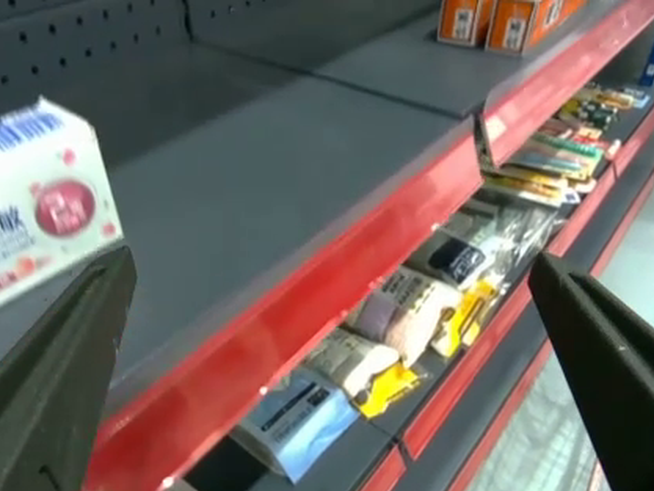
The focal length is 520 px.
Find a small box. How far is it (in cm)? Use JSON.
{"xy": [303, 416], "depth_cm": 61.9}
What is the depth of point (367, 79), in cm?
41.4
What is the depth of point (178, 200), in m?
0.30
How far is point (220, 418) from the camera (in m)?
0.23
